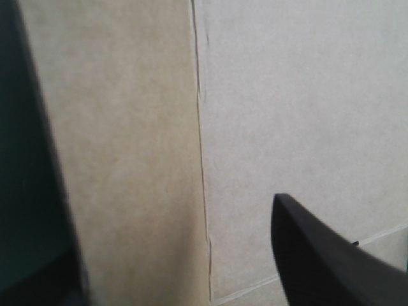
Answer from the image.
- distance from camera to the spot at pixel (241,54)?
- 18.0 centimeters from the camera.
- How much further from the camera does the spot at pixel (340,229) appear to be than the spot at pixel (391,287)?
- That's about 18.8 centimeters.
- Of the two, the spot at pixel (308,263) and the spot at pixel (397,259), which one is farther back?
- The more distant is the spot at pixel (397,259).
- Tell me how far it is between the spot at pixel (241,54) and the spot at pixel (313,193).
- Looks like 11.6 centimeters.
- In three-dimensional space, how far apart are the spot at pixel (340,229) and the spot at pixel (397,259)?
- Looks like 8.9 centimeters.
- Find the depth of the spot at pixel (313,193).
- That's 22.8 centimeters.
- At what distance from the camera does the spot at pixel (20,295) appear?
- About 6.3 centimeters from the camera.
